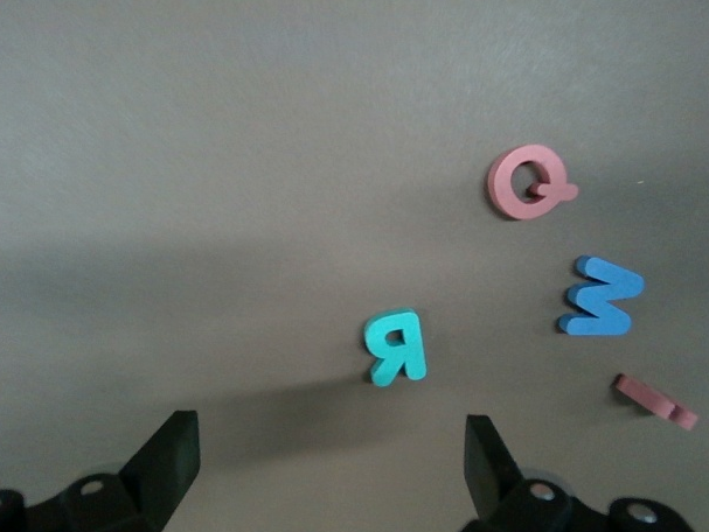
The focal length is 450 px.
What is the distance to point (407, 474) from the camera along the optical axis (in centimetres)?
23.0

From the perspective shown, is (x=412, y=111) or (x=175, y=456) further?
(x=412, y=111)

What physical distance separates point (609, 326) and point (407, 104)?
0.460ft

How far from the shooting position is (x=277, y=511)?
229mm

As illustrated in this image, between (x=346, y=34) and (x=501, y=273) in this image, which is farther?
(x=501, y=273)

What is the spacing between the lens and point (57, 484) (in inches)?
8.63

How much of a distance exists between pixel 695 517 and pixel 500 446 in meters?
0.211

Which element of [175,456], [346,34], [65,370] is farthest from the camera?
[65,370]

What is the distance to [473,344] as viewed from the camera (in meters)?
0.217

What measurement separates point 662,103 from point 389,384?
178 mm

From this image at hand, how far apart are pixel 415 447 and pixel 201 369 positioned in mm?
112

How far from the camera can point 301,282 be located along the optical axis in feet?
0.677

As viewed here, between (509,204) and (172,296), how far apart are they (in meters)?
0.155

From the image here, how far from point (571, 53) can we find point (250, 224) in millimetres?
158

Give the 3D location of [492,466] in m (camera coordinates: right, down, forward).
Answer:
(0.036, 0.052, 0.117)

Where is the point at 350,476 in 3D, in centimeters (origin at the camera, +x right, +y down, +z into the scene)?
(-0.2, 10.7, 22.8)

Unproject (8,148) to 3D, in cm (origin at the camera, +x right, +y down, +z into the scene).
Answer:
(-14.2, -4.8, 18.7)

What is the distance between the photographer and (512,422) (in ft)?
0.746

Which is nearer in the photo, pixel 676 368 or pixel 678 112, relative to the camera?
pixel 678 112

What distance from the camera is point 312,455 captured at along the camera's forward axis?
0.736 feet

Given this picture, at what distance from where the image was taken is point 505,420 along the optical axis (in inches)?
8.94

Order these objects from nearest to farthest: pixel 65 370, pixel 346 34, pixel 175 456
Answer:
pixel 175 456 → pixel 346 34 → pixel 65 370

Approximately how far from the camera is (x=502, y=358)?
0.220 metres
